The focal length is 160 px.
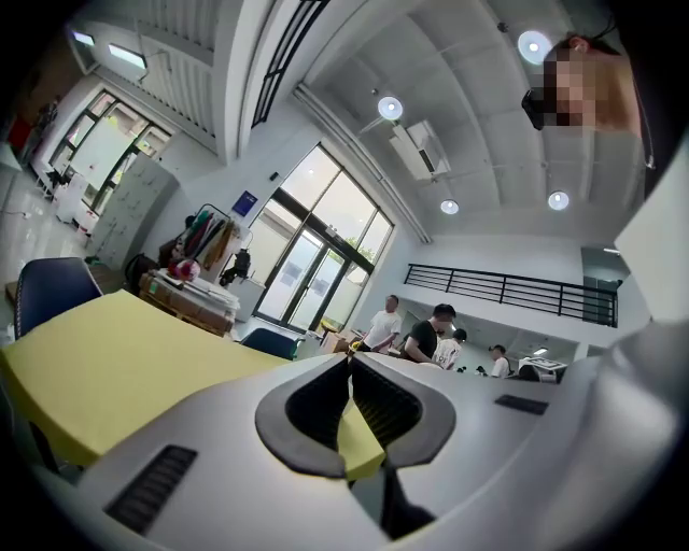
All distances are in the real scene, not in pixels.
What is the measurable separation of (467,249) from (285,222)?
5213 mm

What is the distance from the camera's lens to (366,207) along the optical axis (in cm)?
476.4

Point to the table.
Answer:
(108, 354)

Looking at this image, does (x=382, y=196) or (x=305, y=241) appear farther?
(x=382, y=196)

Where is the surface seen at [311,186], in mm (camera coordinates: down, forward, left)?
(-2143, 3679, 850)

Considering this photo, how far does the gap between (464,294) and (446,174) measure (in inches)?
142.19

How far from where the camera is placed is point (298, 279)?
3.788 metres

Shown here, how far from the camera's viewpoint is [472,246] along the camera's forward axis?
14.056 feet

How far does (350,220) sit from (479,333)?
6415mm

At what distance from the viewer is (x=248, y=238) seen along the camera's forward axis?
8.670ft

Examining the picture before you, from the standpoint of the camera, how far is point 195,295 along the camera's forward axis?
155.7cm

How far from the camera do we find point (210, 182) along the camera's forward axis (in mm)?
2205

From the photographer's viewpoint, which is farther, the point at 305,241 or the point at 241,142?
the point at 305,241

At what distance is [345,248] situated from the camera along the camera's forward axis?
4.376m

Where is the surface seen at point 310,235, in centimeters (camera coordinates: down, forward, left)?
(-94.1, 384.2, 86.5)

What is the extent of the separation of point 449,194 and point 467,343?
5798 millimetres

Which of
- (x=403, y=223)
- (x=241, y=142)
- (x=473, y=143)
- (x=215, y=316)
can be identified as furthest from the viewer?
(x=403, y=223)

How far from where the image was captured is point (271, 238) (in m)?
3.319
